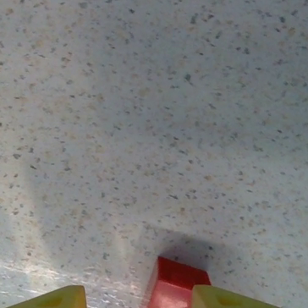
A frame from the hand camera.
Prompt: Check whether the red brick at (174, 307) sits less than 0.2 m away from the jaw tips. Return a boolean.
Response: true

